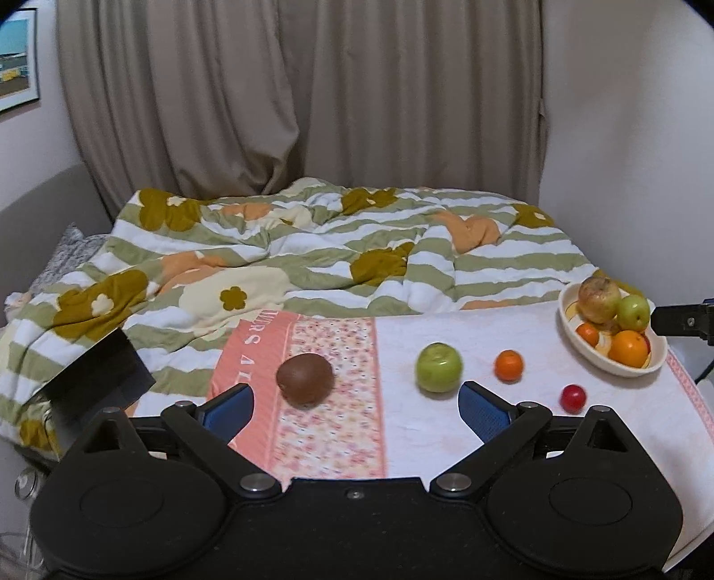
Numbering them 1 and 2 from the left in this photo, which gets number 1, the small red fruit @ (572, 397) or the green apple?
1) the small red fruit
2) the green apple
2

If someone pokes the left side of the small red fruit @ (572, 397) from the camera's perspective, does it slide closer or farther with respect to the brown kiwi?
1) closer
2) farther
2

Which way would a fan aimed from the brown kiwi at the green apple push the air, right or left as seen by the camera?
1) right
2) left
1

